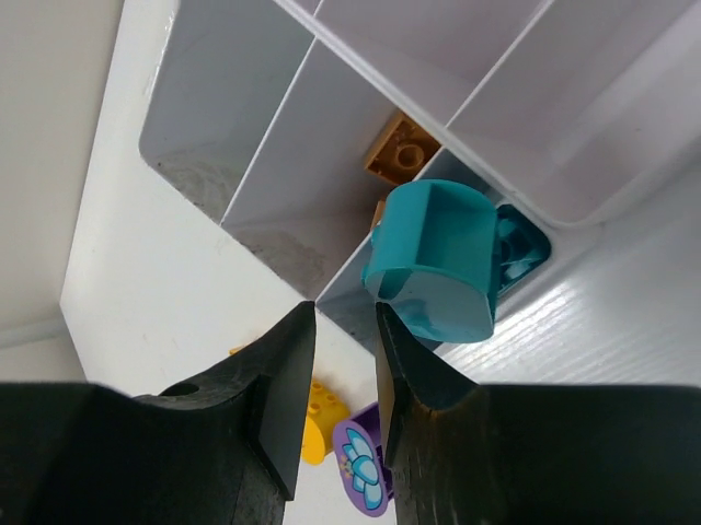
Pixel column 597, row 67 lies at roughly 0.159 m from the camera.
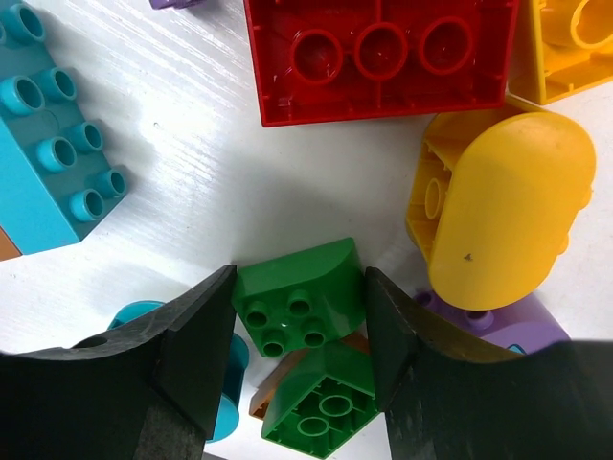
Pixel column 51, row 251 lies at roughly 0.144 m from the camera.
